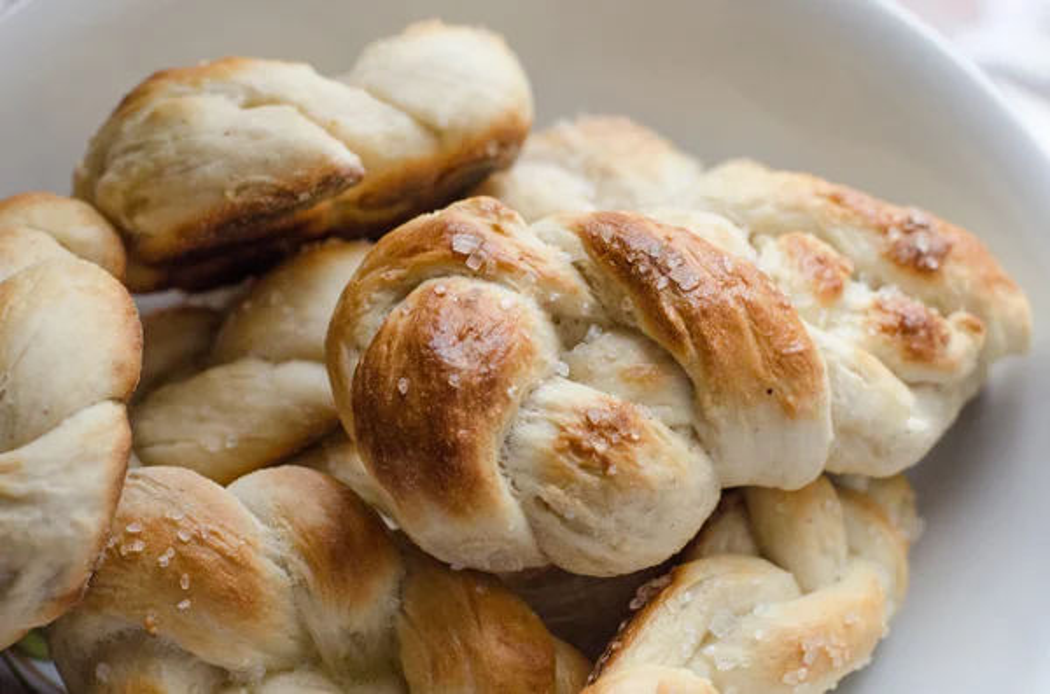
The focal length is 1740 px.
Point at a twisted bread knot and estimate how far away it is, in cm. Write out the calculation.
Position in the image: (830, 270)
Endpoints: (552, 128), (982, 369)
Span in pixels = sqrt((982 - 552)^2 + (369 - 128)^2) = 493 px
True span: about 9.5 cm
Depth = focal length * true span / span in pixels = 1740 * 9.5 / 493 = 33.5 cm
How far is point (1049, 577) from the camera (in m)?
0.332
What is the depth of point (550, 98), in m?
0.433
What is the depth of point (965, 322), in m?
0.331
